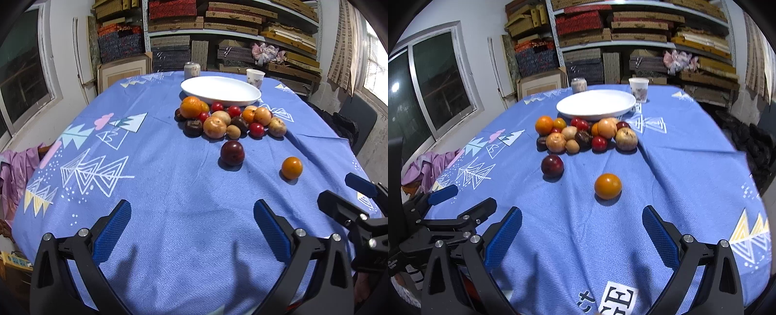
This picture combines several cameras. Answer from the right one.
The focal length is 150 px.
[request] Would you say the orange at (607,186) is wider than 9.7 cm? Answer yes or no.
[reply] no
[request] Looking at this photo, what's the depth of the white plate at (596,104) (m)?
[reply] 0.485 m
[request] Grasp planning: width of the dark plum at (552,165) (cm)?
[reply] 4.0 cm
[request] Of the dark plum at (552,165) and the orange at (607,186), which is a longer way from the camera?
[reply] the dark plum
